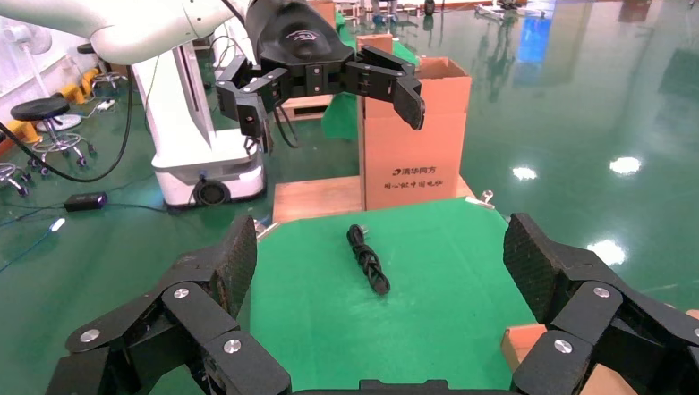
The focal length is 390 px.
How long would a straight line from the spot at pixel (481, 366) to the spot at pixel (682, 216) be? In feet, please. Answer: 5 feet
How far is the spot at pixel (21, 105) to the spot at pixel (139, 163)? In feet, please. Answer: 3 feet
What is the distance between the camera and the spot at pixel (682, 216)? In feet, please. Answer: 5 feet
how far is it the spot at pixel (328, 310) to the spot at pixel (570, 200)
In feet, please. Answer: 5 feet
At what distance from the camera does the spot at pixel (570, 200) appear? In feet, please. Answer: 6 feet
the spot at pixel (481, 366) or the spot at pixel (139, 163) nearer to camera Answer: the spot at pixel (481, 366)
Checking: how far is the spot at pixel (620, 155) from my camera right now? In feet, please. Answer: 7 feet
